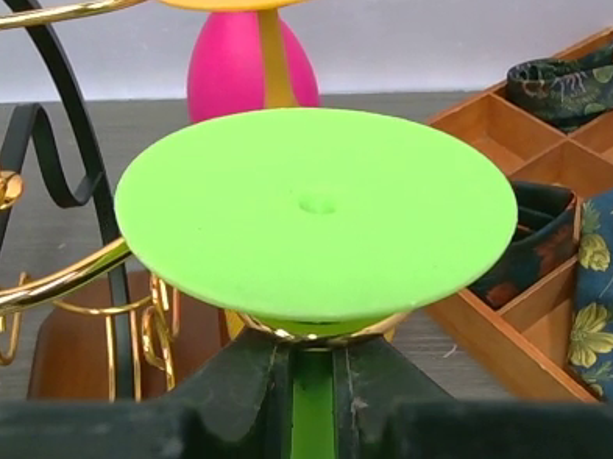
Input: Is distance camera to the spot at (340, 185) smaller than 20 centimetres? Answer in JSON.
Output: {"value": true}
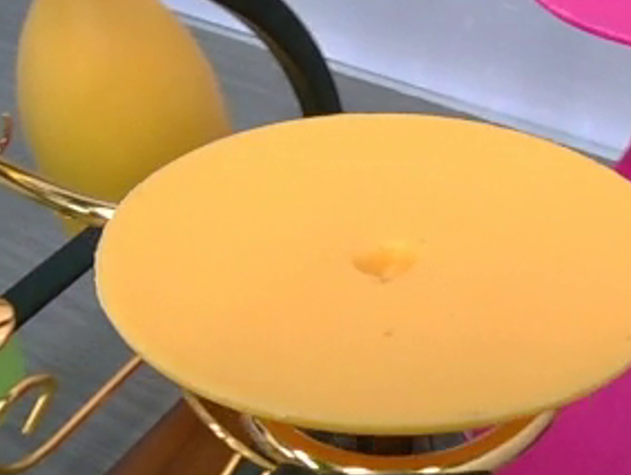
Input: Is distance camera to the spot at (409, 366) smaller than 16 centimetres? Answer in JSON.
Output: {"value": true}
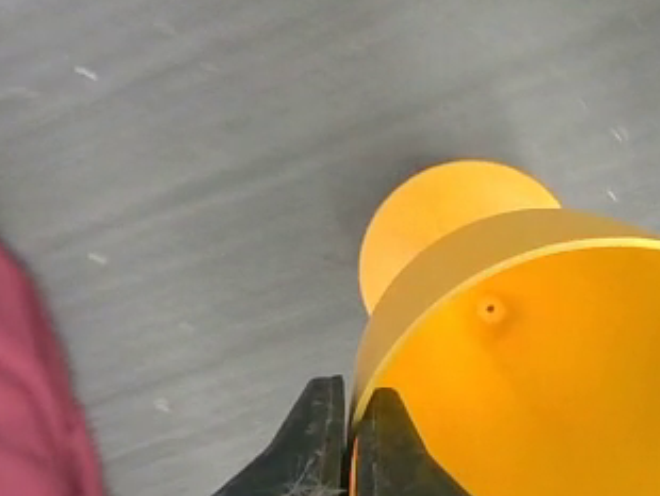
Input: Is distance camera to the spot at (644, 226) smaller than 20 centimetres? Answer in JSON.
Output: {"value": false}
